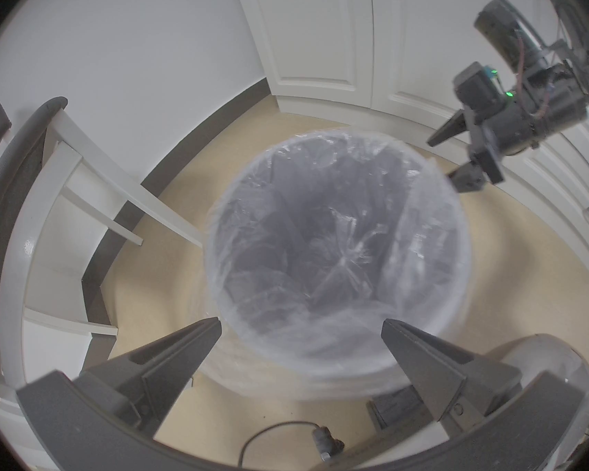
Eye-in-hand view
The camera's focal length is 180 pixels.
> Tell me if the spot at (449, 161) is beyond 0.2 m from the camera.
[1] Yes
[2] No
1
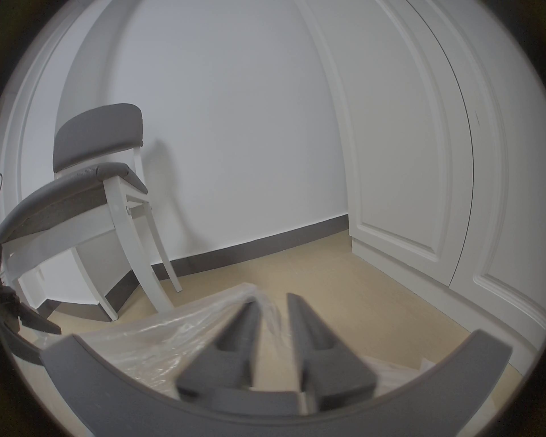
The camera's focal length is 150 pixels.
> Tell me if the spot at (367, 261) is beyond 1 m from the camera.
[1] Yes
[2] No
2
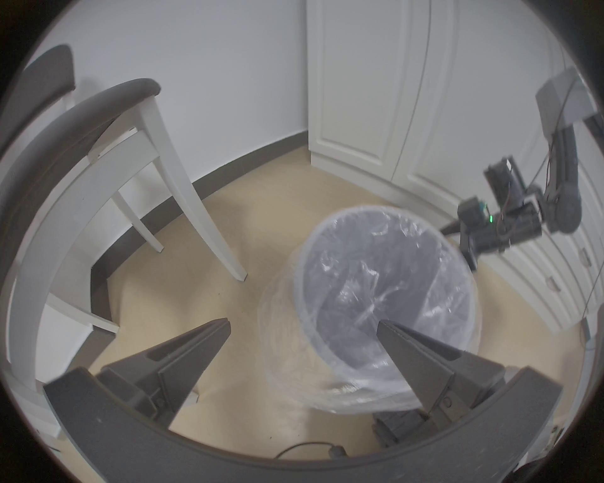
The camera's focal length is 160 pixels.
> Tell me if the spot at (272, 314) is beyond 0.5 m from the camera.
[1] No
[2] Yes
1
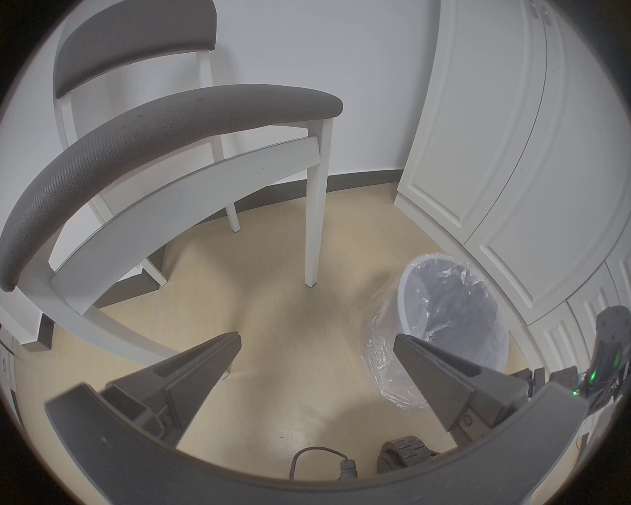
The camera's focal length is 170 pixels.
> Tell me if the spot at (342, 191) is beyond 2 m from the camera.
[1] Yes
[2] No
2
